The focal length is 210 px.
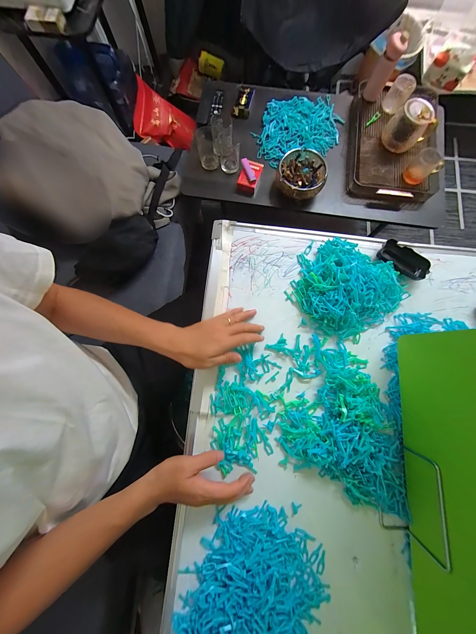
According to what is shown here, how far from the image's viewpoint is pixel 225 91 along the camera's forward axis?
71.6 cm

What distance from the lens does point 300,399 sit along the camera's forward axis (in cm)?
42.3

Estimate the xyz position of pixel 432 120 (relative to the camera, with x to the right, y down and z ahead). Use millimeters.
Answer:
(528, -534, 574)

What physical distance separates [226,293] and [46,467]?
376mm

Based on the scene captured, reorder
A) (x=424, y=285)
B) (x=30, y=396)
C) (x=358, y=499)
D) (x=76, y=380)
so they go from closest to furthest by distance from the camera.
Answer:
1. (x=30, y=396)
2. (x=76, y=380)
3. (x=358, y=499)
4. (x=424, y=285)

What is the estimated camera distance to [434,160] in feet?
1.864

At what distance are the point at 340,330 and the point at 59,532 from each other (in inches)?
22.50

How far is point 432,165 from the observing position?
57.5 cm

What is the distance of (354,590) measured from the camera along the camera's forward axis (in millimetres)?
371

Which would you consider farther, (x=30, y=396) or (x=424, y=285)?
(x=424, y=285)

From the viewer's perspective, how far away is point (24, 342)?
0.265 m

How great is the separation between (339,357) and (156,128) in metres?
1.266

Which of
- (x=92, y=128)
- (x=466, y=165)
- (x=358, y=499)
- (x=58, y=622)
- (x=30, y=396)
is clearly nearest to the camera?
(x=30, y=396)

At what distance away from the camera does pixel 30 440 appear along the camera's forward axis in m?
0.237

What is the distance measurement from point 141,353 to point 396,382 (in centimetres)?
60.0

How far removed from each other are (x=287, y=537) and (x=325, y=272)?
0.505 metres

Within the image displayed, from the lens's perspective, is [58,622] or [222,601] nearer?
[222,601]

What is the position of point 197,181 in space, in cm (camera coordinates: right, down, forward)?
(-13.1, -43.8, 68.4)

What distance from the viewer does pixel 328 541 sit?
387 millimetres

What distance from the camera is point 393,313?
0.466 meters

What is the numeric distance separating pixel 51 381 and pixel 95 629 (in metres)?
1.075

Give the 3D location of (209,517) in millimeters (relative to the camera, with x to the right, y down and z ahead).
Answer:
(-51, 364, 384)

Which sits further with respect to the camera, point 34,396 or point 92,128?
point 92,128
